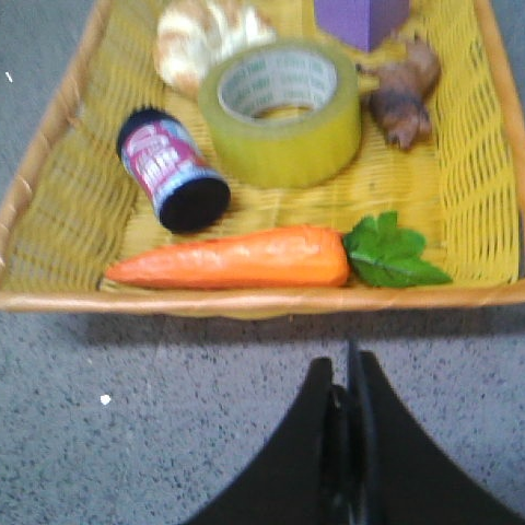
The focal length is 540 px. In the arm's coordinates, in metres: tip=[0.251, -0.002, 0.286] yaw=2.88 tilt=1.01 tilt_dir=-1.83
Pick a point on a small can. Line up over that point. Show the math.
Small can: pixel (159, 153)
Going straight down, the gripper lands: below the picture
Gap right in the picture ~ -0.113 m
Gap up in the picture ~ 0.204 m
Picture right, in the arm's axes = (cos(yaw), sin(yaw)) = (cos(2.88), sin(2.88)) = (-0.966, 0.259)
Picture up, in the arm's axes = (-sin(yaw), cos(yaw)) = (-0.259, -0.966)
Move = gap right * picture right + gap up * picture up = -0.113 * (-0.966, 0.259) + 0.204 * (-0.259, -0.966) = (0.056, -0.226) m
Goal = tip + move = (0.251, -0.002) + (0.056, -0.226) = (0.307, -0.228) m
Length of the move = sqrt(0.056**2 + (-0.226)**2) = 0.233 m
Already lined up (within 0.02 m)? 0.233 >= 0.02, so no
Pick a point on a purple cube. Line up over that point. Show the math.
Purple cube: pixel (361, 22)
Going straight down, the gripper lands: below the picture
Gap right in the picture ~ 0.018 m
Gap up in the picture ~ 0.366 m
Picture right, in the arm's axes = (cos(yaw), sin(yaw)) = (cos(2.88), sin(2.88)) = (-0.966, 0.259)
Picture up, in the arm's axes = (-sin(yaw), cos(yaw)) = (-0.259, -0.966)
Move = gap right * picture right + gap up * picture up = 0.018 * (-0.966, 0.259) + 0.366 * (-0.259, -0.966) = (-0.112, -0.349) m
Goal = tip + move = (0.251, -0.002) + (-0.112, -0.349) = (0.139, -0.351) m
Length of the move = sqrt((-0.112)**2 + (-0.349)**2) = 0.367 m
Already lined up (within 0.02 m)? 0.367 >= 0.02, so no
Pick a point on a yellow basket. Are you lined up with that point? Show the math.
Yellow basket: pixel (73, 216)
Going straight down, the gripper lands: below the picture
Gap right in the picture ~ -0.161 m
Gap up in the picture ~ 0.167 m
Picture right, in the arm's axes = (cos(yaw), sin(yaw)) = (cos(2.88), sin(2.88)) = (-0.966, 0.259)
Picture up, in the arm's axes = (-sin(yaw), cos(yaw)) = (-0.259, -0.966)
Move = gap right * picture right + gap up * picture up = -0.161 * (-0.966, 0.259) + 0.167 * (-0.259, -0.966) = (0.112, -0.203) m
Goal = tip + move = (0.251, -0.002) + (0.112, -0.203) = (0.363, -0.205) m
Length of the move = sqrt(0.112**2 + (-0.203)**2) = 0.232 m
Lined up (within 0.02 m)? 0.232 >= 0.02, so no
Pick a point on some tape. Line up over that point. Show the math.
Tape: pixel (300, 150)
Going straight down, the gripper lands: below the picture
Gap right in the picture ~ -0.028 m
Gap up in the picture ~ 0.215 m
Picture right, in the arm's axes = (cos(yaw), sin(yaw)) = (cos(2.88), sin(2.88)) = (-0.966, 0.259)
Picture up, in the arm's axes = (-sin(yaw), cos(yaw)) = (-0.259, -0.966)
Move = gap right * picture right + gap up * picture up = -0.028 * (-0.966, 0.259) + 0.215 * (-0.259, -0.966) = (-0.029, -0.215) m
Goal = tip + move = (0.251, -0.002) + (-0.029, -0.215) = (0.222, -0.217) m
Length of the move = sqrt((-0.029)**2 + (-0.215)**2) = 0.217 m
Already lined up (within 0.02 m)? 0.217 >= 0.02, so no
